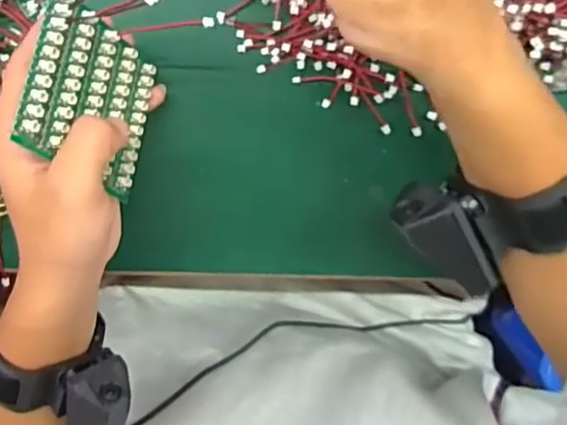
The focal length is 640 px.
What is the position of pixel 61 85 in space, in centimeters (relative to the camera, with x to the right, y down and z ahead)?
(-10.5, -6.0, 28.9)

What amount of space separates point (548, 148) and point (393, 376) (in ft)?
0.550

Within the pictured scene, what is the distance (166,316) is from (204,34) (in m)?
0.239

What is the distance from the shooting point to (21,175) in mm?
285

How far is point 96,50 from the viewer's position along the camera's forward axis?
1.018 ft

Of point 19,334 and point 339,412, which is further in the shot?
point 339,412

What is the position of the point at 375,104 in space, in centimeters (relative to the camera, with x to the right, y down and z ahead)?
(5.2, -6.4, 39.4)

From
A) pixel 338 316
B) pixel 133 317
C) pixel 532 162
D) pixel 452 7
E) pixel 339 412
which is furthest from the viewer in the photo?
pixel 338 316

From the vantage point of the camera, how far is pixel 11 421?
0.384 meters

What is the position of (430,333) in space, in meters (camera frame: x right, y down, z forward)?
(0.119, 0.101, 0.577)

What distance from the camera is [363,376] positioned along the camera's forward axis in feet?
1.345

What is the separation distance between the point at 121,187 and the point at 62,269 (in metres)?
0.055

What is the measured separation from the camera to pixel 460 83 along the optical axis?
28.8cm

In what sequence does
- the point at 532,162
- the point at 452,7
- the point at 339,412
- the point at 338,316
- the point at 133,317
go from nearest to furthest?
the point at 452,7 < the point at 532,162 < the point at 339,412 < the point at 133,317 < the point at 338,316

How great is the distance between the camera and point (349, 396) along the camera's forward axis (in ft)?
1.272

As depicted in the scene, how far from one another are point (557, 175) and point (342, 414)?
16.7 centimetres

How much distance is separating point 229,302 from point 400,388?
0.204m

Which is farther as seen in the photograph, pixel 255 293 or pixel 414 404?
pixel 255 293

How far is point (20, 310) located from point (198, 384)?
148 mm

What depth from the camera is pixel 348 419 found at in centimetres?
36.5

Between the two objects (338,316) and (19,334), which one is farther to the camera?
(338,316)

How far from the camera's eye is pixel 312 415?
14.64 inches

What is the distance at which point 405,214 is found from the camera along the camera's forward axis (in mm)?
334
